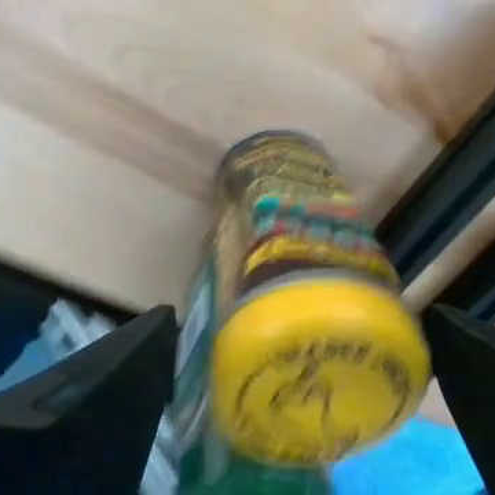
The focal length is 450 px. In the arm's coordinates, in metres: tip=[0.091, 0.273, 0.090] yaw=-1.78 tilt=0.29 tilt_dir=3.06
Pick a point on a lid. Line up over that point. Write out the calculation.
Lid: pixel (321, 373)
Spot straight below the gripper: (310, 322)
Error right in the image ≈ -0.002 m
Error up in the image ≈ 0.012 m (measured parallel to the ground, though from here the point appears below the landing spot)
Image right, in the arm's axes = (cos(yaw), sin(yaw)) = (cos(-1.78), sin(-1.78)) = (-0.208, -0.978)
Image up, in the arm's axes = (-sin(yaw), cos(yaw)) = (0.978, -0.208)
Move = error right * image right + error up * image up = -0.002 * (-0.208, -0.978) + 0.012 * (0.978, -0.208) = (0.012, -0.001) m
Goal = tip + move = (0.091, 0.273) + (0.012, -0.001) = (0.103, 0.272) m
Length of the move = sqrt(0.012^2 + (-0.001)^2) = 0.012 m
Lined up before the move (within 0.02 m)? 0.012 < 0.02, so yes
